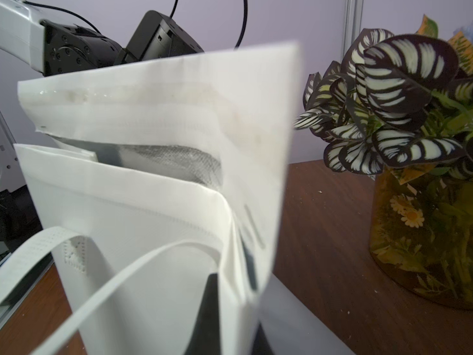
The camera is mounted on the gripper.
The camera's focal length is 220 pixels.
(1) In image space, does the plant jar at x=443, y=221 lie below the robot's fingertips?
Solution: No
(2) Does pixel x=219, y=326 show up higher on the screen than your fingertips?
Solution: No
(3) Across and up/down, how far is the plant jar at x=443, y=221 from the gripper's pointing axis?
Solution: 24.2 cm to the right; 6.8 cm down
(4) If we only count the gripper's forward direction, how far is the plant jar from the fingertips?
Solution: About 12.1 cm
